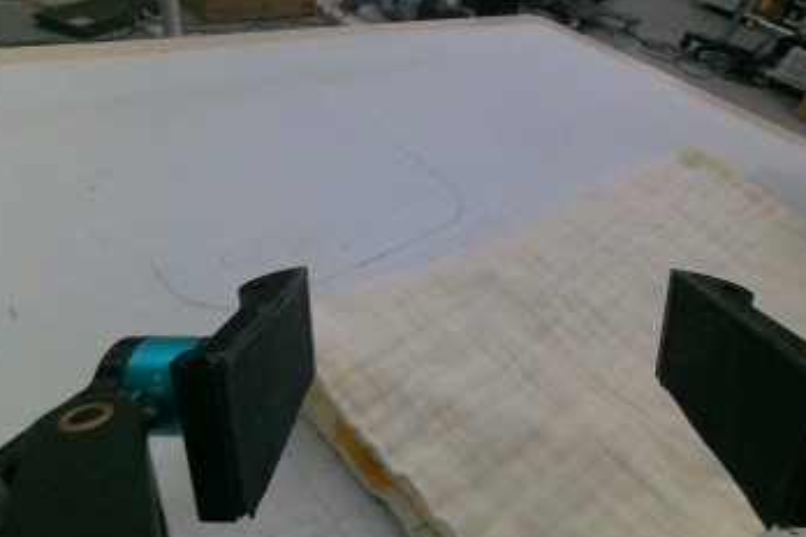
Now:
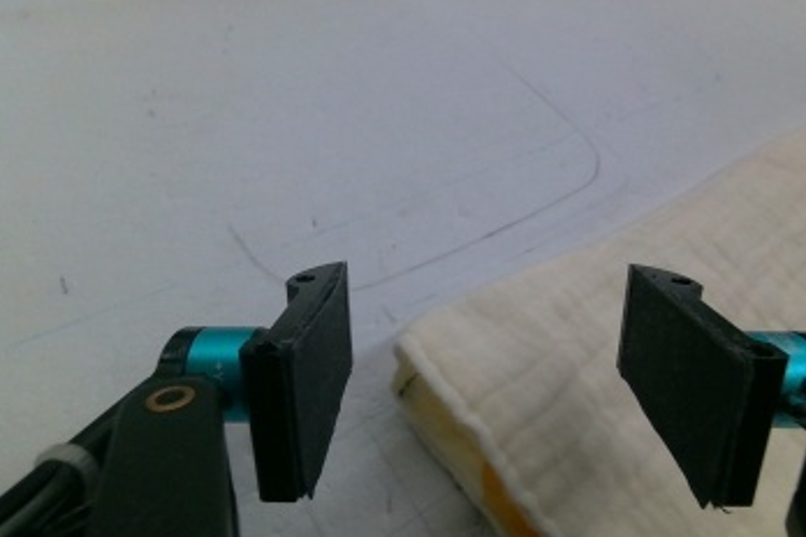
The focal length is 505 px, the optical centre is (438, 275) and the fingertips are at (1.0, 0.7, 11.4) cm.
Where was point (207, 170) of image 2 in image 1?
[136, 227]
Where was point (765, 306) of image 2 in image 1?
[573, 296]
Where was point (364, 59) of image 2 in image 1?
[273, 140]
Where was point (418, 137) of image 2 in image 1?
[312, 195]
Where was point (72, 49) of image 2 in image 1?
[29, 145]
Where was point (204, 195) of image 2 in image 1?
[133, 245]
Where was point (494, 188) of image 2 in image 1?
[371, 229]
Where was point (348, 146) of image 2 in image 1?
[254, 205]
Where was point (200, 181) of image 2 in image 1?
[129, 235]
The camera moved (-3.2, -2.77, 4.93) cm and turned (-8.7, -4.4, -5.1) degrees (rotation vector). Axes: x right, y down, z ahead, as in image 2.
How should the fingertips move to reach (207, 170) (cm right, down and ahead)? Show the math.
Match in image 1: (136, 227)
Lens distortion: small
With the camera's turn undone = (136, 227) rotated by (8.7, 4.4, 5.1) degrees = (187, 127)
Parallax in y = 127 - 170 = -43 px
Pixels from centre = 127 - 275 = -148 px
Depth = (focal length * move down - pixels from centre * move ahead) / parallax = (505 * (-2.77) - (-148) * 4.93) / (-43) = (-1398.85 - (-729.64)) / (-43) = -669.21 / (-43) = 15.6 cm
Right of the camera = (x - centre x) * depth / focal length = (207 - 438) * 15.6 / 505 = -7.1 cm
Down from the camera = (y - centre y) * depth / focal length = (170 - 275) * 15.6 / 505 = -3.2 cm
From the fingertips = (right, down, depth) - fingertips = (-7.1, -3.2, 15.6) - (1.0, 0.7, 11.4) = (-8.1, -3.9, 4.2) cm
If I closed now, would that point be between the fingertips? no
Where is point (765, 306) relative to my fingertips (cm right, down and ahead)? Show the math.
Match in image 1: (573, 296)
Lens distortion: small
With the camera's turn undone = (573, 296) rotated by (8.7, 4.4, 5.1) degrees = (617, 233)
Parallax in x = 617 - 765 = -148 px
Pixels from centre = 617 - 438 = 179 px
Depth = (focal length * move right - pixels from centre * move ahead) / parallax = (505 * (-3.2) - 179 * 4.93) / (-148) = (-1616 - 882.47) / (-148) = -2498.47 / (-148) = 16.9 cm
Right of the camera ~ 11.1 cm
Down from the camera ~ 1.1 cm
From the fingertips = (right, down, depth) - fingertips = (11.1, 1.1, 16.9) - (1.0, 0.7, 11.4) = (10.1, 0.4, 5.5) cm
If I closed now, would that point be between the fingertips? no
